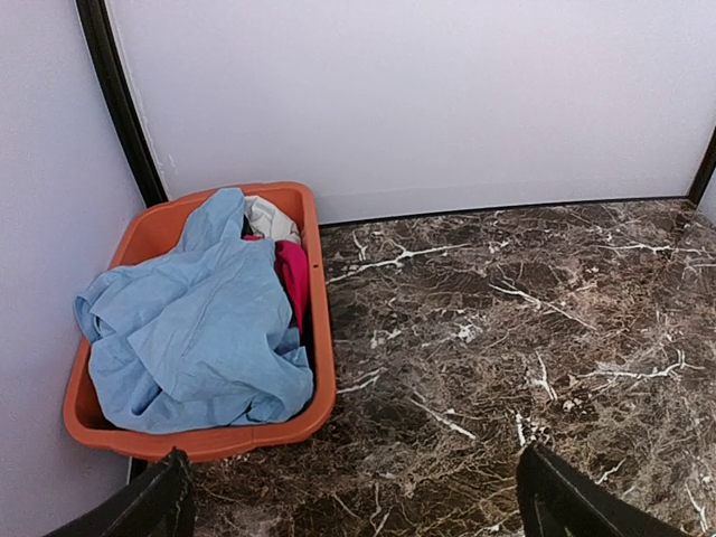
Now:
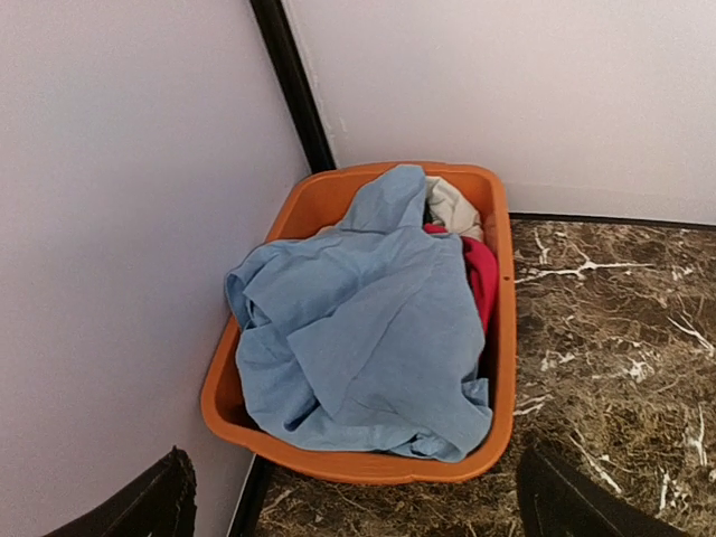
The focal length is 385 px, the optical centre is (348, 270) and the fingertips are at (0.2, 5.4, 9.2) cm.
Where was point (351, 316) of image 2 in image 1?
[177, 309]
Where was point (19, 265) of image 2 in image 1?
out of view
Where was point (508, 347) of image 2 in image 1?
[322, 320]
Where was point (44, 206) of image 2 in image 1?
out of view
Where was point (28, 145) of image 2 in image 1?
out of view
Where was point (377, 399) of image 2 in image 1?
[202, 367]
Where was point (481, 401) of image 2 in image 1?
[302, 364]
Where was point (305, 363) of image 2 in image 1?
[144, 355]
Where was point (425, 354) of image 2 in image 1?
[240, 326]
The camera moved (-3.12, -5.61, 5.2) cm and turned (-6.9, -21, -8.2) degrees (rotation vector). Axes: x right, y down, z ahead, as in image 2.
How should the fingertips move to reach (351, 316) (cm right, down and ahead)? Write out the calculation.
Match in image 1: (177, 309)
Lens distortion: small
With the camera's turn undone = (177, 309) rotated by (6.9, 21, 8.2) degrees = (328, 248)
Disparity in y = 248 − 316 = -68 px
Pixels from centre = 248 − 270 = -22 px
Depth = (focal length × move down − pixels from centre × move ahead) ÷ disparity = (385 × (-5.61) − (-22) × 5.2) ÷ (-68) = (-2159.85 − (-114.4)) ÷ (-68) = -2045.45 ÷ (-68) = 30.1 cm
Right of the camera = (x − centre x) × depth ÷ focal length = (351 − 348) × 30.1 ÷ 385 = 0.2 cm
Down from the camera = (y − centre y) × depth ÷ focal length = (316 − 270) × 30.1 ÷ 385 = 3.6 cm
From the fingertips = (right, down, depth) − fingertips = (0.2, 3.6, 30.1) − (0.2, 5.4, 9.2) = (0.0, -1.8, 20.9) cm
If I closed now, would that point be between the fingertips? no
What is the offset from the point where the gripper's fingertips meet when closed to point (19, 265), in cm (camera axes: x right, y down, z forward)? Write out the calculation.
Match in image 1: out of view, so can't triangulate
Estimated depth ≈ 18.3 cm
Right of the camera ≈ -21.1 cm
Down from the camera ≈ -0.3 cm
From the fingertips = (right, down, depth) − fingertips = (-21.1, -0.3, 18.3) − (0.2, 5.4, 9.2) = (-21.3, -5.7, 9.1) cm
If I closed now, would that point be between the fingertips? no
